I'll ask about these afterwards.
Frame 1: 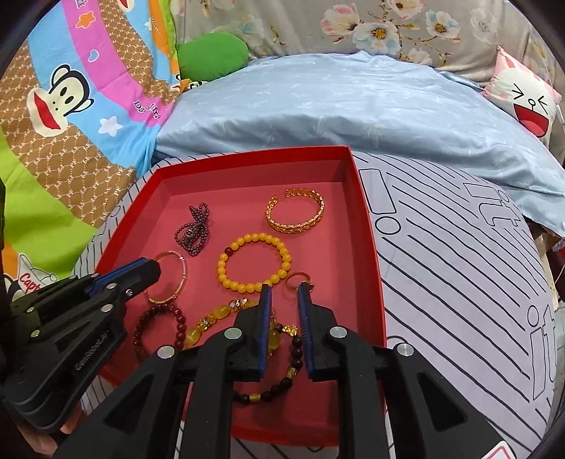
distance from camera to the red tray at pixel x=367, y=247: 0.141 m
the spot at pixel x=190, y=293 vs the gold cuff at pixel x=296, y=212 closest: the spot at pixel x=190, y=293
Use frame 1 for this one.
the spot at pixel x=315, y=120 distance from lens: 0.305 m
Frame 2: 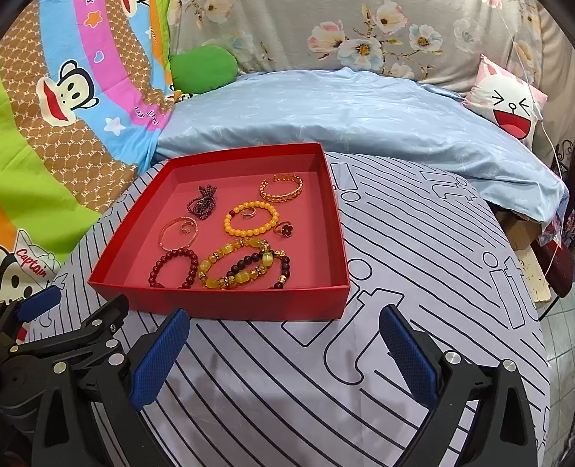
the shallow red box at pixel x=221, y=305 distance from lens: 0.168 m
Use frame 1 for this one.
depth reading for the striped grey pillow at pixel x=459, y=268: 0.152 m
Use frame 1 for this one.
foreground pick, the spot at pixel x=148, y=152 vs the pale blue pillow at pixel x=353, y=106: the pale blue pillow at pixel x=353, y=106
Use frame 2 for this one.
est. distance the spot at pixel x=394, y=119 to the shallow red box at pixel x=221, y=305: 0.527 m
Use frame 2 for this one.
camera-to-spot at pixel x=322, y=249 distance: 0.239 m
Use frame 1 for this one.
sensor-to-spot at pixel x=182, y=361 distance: 0.066 m
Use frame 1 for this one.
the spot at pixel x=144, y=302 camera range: 0.179 m
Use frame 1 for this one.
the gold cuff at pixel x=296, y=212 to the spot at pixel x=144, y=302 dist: 0.181 m
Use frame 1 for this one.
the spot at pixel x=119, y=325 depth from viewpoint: 0.081 m
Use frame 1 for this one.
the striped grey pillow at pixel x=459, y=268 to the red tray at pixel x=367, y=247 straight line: 0.108 m
